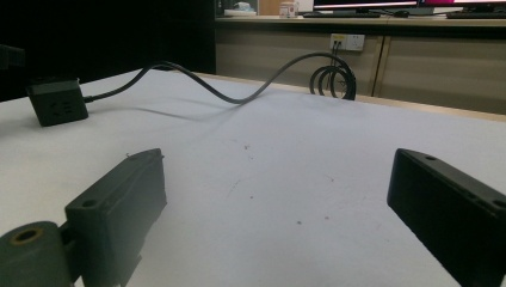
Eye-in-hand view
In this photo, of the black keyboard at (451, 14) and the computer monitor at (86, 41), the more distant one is the black keyboard.
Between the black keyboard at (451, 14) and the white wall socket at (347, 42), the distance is 453 mm.
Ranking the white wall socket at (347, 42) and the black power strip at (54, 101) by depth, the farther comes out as the white wall socket.
